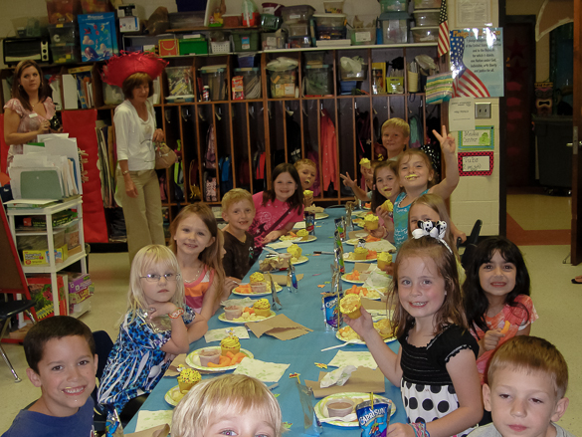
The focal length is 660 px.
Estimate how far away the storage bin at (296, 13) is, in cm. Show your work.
Edges: (281, 12), (315, 10)
True size ≈ 37.0 cm
Apparent size = √((315 − 281)² + (12 − 10)²) = 34 px
Distance from the camera = focal length × true size / apparent size = 660 × 37.0 / 34 = 718.2 cm
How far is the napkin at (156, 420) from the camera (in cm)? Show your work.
Edges: (137, 420), (171, 420)
True size ≈ 10.5 cm
Apparent size = 171 − 137 = 34 px
Distance from the camera = focal length × true size / apparent size = 660 × 10.5 / 34 = 203.8 cm
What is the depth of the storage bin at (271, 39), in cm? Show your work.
Edges: (261, 39), (285, 39)
True size ≈ 26.2 cm
Apparent size = 285 − 261 = 24 px
Distance from the camera = focal length × true size / apparent size = 660 × 26.2 / 24 = 720.5 cm
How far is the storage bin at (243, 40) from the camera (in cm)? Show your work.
Edges: (231, 40), (259, 40)
True size ≈ 30.0 cm
Apparent size = 259 − 231 = 28 px
Distance from the camera = focal length × true size / apparent size = 660 × 30.0 / 28 = 707.1 cm
